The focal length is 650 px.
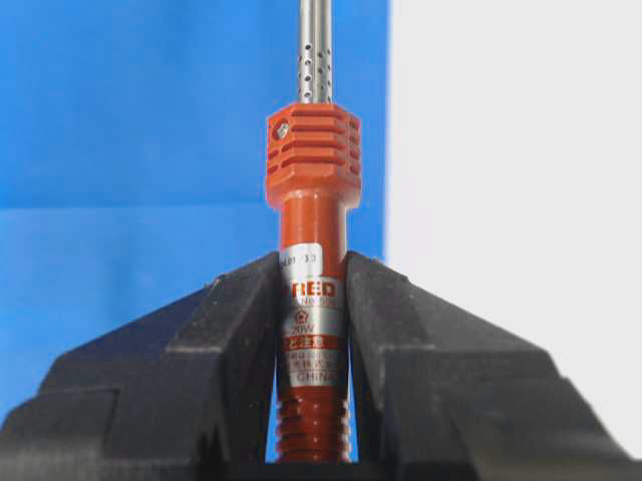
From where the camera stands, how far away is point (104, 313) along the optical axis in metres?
0.273

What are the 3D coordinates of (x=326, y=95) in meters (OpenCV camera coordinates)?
(0.002, -0.037, 0.158)

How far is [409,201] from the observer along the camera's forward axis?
0.855ft

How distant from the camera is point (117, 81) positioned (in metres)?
0.289

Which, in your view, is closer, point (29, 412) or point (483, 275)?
point (29, 412)

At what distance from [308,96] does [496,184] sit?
0.400 feet

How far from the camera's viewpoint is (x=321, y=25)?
6.31 inches

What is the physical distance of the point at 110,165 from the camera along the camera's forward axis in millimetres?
284

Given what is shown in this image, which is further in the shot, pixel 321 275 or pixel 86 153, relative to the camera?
pixel 86 153

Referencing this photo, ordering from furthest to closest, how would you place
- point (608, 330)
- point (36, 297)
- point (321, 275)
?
point (36, 297), point (608, 330), point (321, 275)

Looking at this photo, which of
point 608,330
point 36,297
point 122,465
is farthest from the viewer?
point 36,297

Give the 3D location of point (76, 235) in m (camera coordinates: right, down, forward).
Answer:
(-0.103, -0.006, 0.281)

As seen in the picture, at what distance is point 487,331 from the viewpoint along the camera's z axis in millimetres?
91

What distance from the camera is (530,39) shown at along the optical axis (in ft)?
0.857

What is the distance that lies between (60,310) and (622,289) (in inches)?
8.87

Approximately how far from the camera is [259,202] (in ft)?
0.888

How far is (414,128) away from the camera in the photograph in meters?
0.264

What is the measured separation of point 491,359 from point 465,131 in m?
0.194

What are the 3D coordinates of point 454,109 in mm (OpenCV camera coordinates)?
(56, -56, 263)

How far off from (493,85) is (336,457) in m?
0.177

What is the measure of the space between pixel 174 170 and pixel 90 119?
47 millimetres

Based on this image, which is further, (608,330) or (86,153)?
(86,153)
